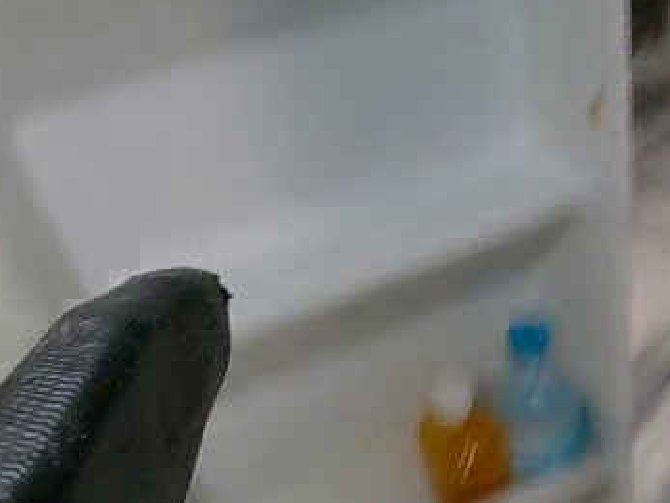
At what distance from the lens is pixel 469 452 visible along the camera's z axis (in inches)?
22.69

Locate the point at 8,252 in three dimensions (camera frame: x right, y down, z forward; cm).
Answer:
(-18.3, 0.1, 46.2)

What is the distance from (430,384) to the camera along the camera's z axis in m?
0.594

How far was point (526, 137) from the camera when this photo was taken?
538 millimetres

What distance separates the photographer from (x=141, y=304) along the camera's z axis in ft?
0.274

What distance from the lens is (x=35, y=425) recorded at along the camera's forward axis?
2.59 inches

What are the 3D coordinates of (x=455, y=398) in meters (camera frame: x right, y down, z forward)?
(0.090, 0.110, 0.574)

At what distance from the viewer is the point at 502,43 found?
0.506m

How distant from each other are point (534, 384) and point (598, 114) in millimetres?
213

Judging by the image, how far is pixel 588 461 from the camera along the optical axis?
589 mm

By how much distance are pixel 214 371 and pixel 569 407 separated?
1.713 feet

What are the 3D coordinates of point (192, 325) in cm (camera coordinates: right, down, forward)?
(-1.6, 0.9, 9.2)

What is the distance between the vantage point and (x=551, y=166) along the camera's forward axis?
522mm

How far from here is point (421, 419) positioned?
1.980 ft
